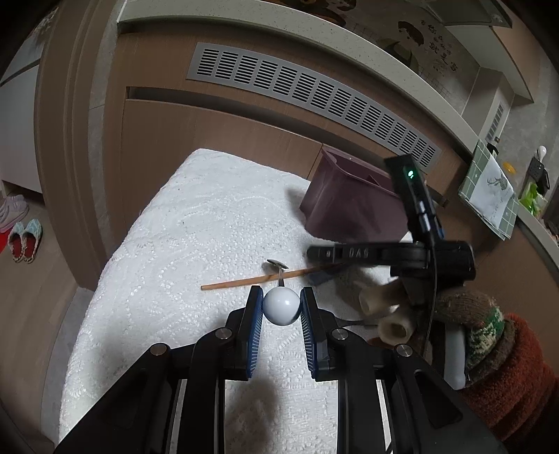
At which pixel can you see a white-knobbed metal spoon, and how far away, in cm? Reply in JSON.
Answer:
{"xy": [280, 303], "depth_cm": 10.4}

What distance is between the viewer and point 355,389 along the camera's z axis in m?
0.048

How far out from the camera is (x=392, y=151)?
0.410 m

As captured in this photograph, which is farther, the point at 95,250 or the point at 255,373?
the point at 95,250

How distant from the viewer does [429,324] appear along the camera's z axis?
0.122 meters

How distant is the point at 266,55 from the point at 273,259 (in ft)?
1.158

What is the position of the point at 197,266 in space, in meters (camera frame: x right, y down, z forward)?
(-0.080, 0.030, 0.196)

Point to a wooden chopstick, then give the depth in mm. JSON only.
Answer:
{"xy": [258, 278], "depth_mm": 214}

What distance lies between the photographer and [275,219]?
302 mm

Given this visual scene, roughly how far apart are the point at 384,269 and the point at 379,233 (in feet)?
0.190

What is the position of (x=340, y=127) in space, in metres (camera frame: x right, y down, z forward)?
(0.120, -0.218, 0.381)

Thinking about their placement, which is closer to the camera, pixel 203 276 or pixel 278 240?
pixel 203 276

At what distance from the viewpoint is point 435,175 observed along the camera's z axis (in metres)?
0.444

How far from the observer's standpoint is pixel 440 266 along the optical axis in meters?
0.113

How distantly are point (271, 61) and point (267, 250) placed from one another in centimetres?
33.3

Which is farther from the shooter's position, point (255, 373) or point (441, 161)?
point (441, 161)

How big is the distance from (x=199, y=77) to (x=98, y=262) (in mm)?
548

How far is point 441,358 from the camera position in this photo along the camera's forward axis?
11.2 centimetres

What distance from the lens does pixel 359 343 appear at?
0.069m
